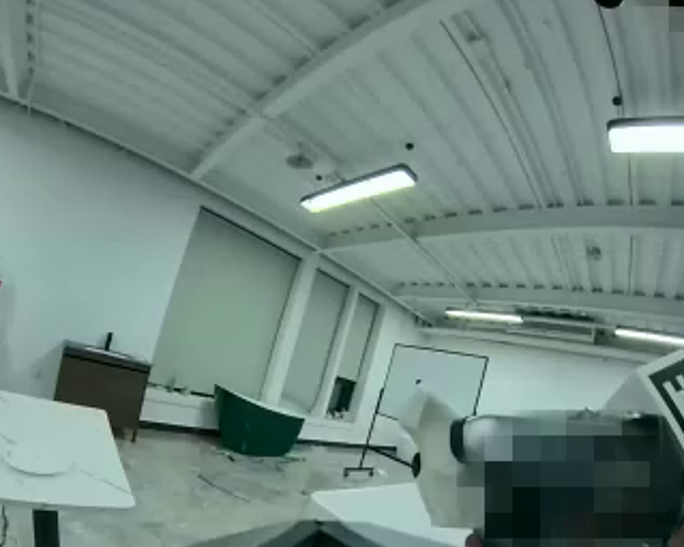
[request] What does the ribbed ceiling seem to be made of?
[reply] It seems to be made of corrugated metal painted white.
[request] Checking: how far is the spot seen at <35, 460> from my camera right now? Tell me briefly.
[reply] Maybe 0.44 meters.
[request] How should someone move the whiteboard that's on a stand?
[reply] Hold its frame or stand and roll it slowly, keeping it upright so it doesn't tip.
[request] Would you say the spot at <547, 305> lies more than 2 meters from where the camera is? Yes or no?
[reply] Yes
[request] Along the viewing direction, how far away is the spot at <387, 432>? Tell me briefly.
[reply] Roughly 5.07 meters.
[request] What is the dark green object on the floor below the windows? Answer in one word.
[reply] Bathtub
